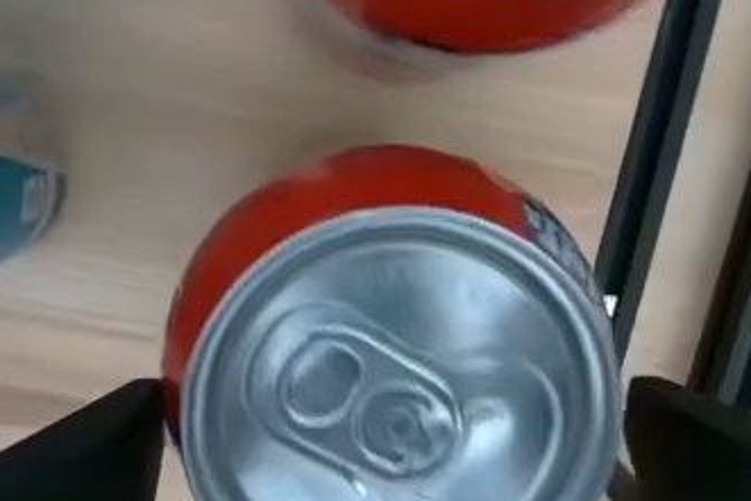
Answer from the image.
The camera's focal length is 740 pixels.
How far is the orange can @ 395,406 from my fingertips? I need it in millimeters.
9 millimeters away.
